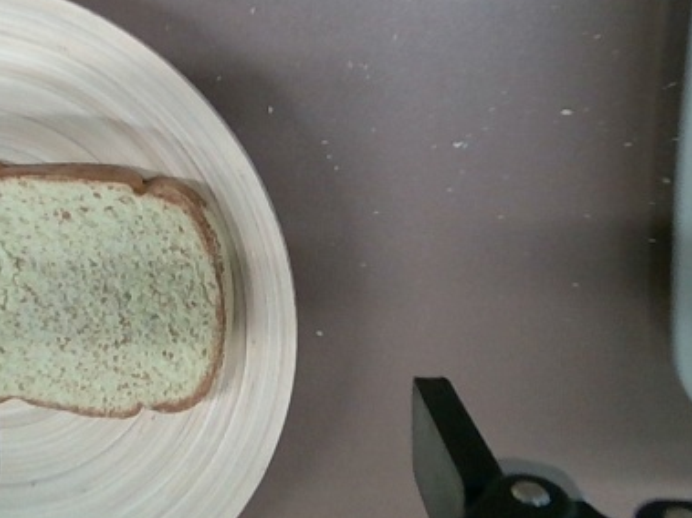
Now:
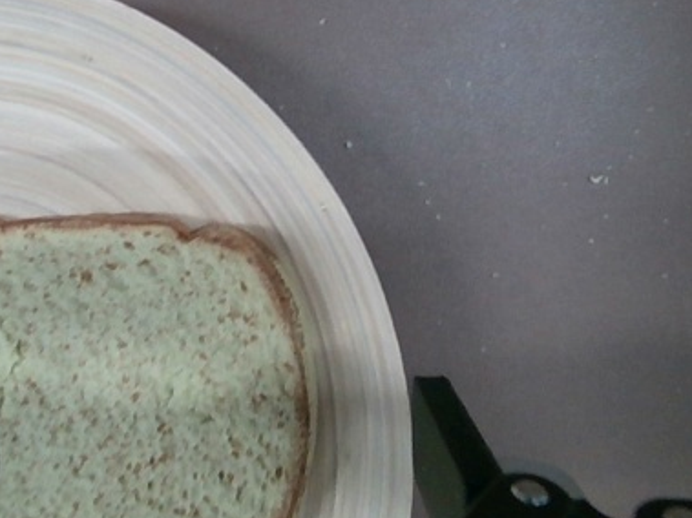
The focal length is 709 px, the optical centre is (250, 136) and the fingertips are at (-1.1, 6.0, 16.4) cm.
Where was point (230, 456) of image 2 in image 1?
[171, 342]
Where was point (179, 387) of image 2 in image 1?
[135, 295]
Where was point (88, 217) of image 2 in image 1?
[66, 170]
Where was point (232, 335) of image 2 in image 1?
[172, 262]
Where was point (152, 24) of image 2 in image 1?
[113, 30]
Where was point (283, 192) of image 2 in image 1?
[212, 158]
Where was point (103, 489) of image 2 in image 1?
[82, 360]
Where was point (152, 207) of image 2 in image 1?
[115, 159]
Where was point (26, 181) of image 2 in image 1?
[17, 135]
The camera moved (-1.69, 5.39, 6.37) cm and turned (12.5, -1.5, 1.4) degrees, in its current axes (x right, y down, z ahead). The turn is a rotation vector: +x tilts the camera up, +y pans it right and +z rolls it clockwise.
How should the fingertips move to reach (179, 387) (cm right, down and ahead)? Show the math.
Same point in image 1: (135, 295)
Lens distortion: small
Without the rotation = (135, 295) rotated by (-12.5, 1.5, -1.4) degrees = (152, 471)
Parallax in y = 471 - 387 = 84 px
Pixels from centre = 471 - 136 = 335 px
Depth = (focal length × move down - pixels from centre × move ahead) / parallax = (709 × 5.39 - 335 × 6.37) / 84 = (3821.51 - 2133.95) / 84 = 1687.56 / 84 = 20.1 cm
Right of the camera = (x - centre x) × depth / focal length = (179 - 250) × 20.1 / 709 = -2.0 cm
Down from the camera = (y - centre y) × depth / focal length = (387 - 136) × 20.1 / 709 = 7.1 cm
Offset = (right, down, depth) - fingertips = (-2.0, 7.1, 20.1) - (-1.1, 6.0, 16.4) = (-0.9, 1.1, 3.7) cm
Between the fingers? no
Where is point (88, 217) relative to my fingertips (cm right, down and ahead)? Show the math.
Same point in image 1: (66, 170)
Lens distortion: small
Without the rotation = (66, 170) rotated by (-12.5, 1.5, -1.4) degrees = (82, 333)
Parallax in y = 333 - 217 = 116 px
Pixels from centre = 333 - 136 = 197 px
Depth = (focal length × move down - pixels from centre × move ahead) / parallax = (709 × 5.39 - 197 × 6.37) / 116 = (3821.51 - 1254.89) / 116 = 2566.62 / 116 = 22.1 cm
Right of the camera = (x - centre x) × depth / focal length = (88 - 250) × 22.1 / 709 = -5.0 cm
Down from the camera = (y - centre y) × depth / focal length = (217 - 136) × 22.1 / 709 = 2.5 cm
Offset = (right, down, depth) - fingertips = (-5.0, 2.5, 22.1) - (-1.1, 6.0, 16.4) = (-3.9, -3.5, 5.7) cm
Between the fingers? no
